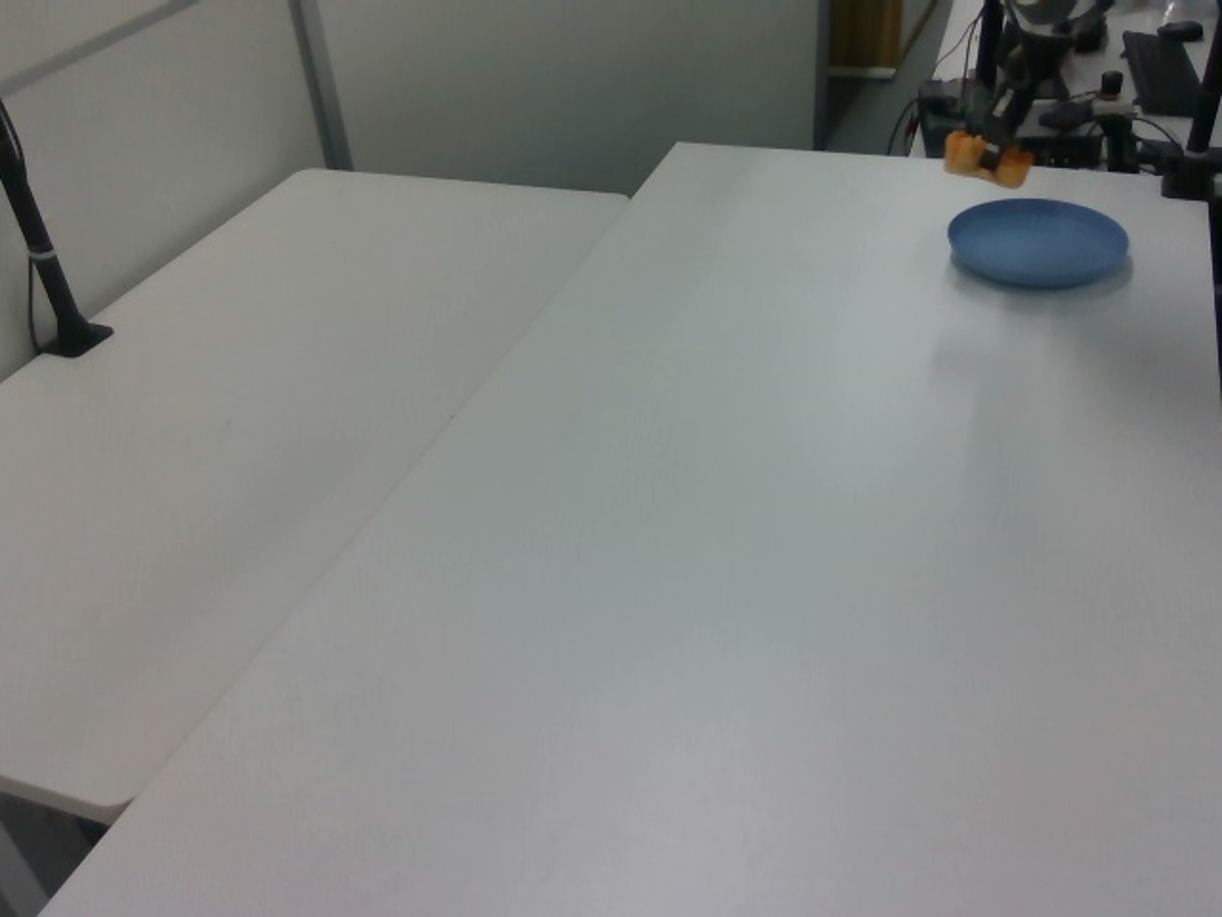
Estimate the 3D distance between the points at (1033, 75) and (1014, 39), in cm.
4.6
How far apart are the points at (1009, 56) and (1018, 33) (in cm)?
2.6
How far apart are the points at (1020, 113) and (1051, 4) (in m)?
0.23
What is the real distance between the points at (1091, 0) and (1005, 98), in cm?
19.9
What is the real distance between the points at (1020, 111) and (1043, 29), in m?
0.11
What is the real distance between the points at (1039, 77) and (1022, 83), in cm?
1.9
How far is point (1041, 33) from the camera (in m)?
1.28
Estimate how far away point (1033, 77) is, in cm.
130.7
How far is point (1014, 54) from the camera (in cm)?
130.1
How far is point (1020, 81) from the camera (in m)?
1.31
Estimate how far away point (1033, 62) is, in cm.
129.5
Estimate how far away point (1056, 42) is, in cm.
128.2
